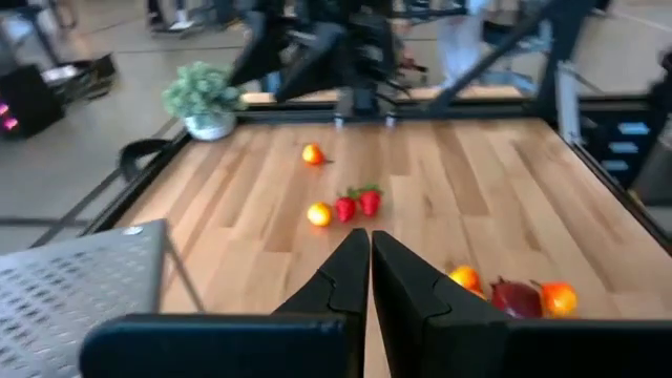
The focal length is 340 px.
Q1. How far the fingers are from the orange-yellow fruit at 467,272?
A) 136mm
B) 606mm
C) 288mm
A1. C

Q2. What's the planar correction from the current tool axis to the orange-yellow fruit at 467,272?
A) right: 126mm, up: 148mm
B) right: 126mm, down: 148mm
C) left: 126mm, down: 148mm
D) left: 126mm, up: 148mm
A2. B

